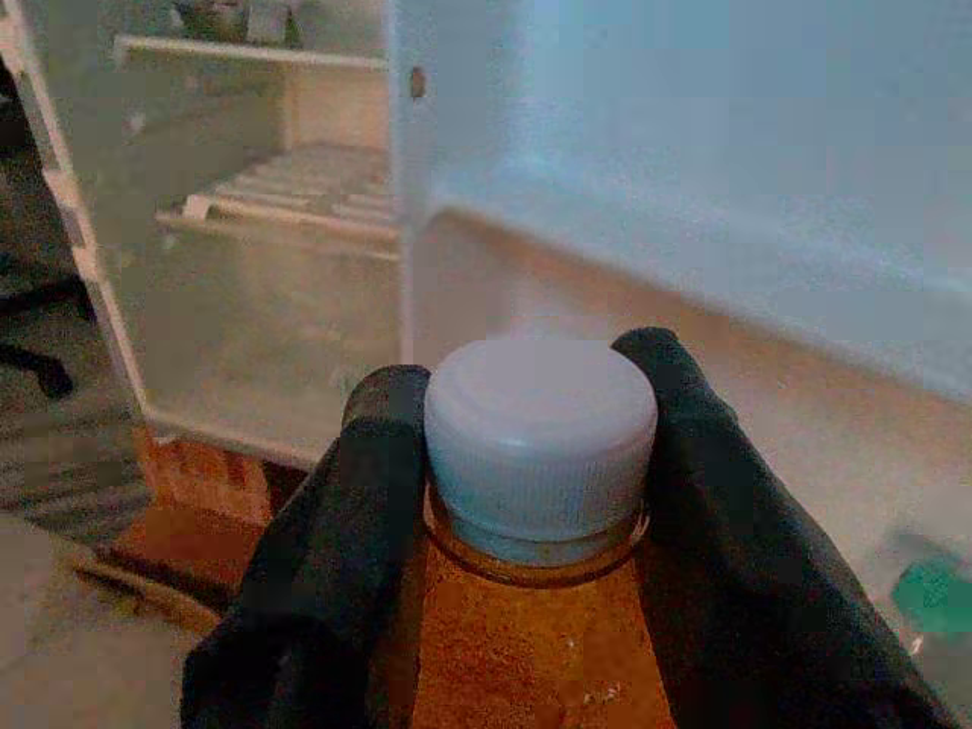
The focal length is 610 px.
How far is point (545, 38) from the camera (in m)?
0.31
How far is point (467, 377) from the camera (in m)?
0.08
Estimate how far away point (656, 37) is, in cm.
26.4
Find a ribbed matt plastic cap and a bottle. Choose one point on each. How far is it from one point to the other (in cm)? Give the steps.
Ribbed matt plastic cap: at (539, 441), depth: about 6.7 cm
Bottle: at (536, 638), depth: about 8.1 cm
Offset across the image: about 2.8 cm
Depth offset = 8.1 - 6.7 = 1.4 cm
Straight-line distance = sqrt(offset across the image^2 + depth offset^2) = sqrt(2.8^2 + 1.4^2) = 3.1 cm
